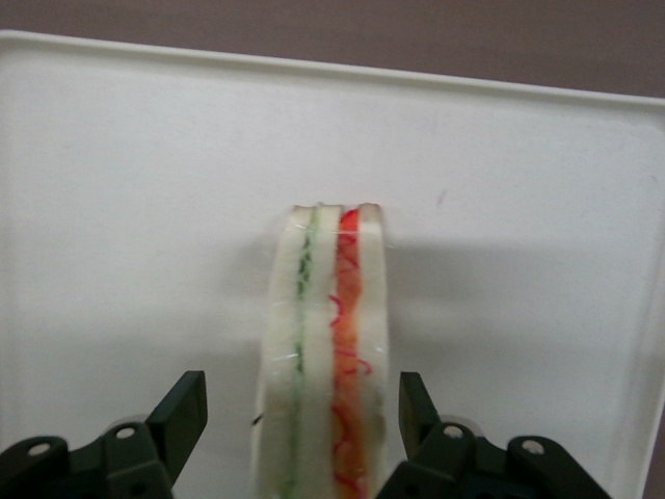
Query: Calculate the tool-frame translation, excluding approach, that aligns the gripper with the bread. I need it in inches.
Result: Right: 0.4 in, up: 0.7 in.
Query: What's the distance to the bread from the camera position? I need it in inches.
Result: 6.2 in.
